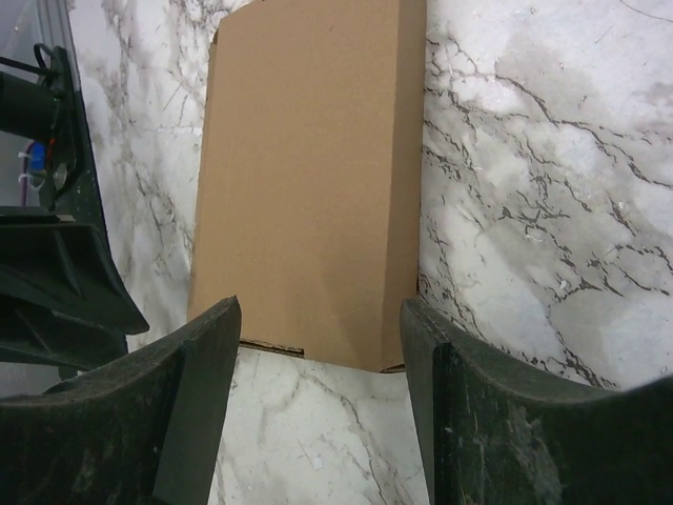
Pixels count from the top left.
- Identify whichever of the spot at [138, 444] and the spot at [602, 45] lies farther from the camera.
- the spot at [602, 45]
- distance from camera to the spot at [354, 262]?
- roughly 179 millimetres
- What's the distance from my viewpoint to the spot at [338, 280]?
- roughly 183 millimetres
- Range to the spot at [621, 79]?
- roughly 155 millimetres
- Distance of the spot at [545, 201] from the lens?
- roughly 167 millimetres
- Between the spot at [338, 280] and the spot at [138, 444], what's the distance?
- roughly 119 millimetres
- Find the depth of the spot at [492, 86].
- roughly 184 millimetres
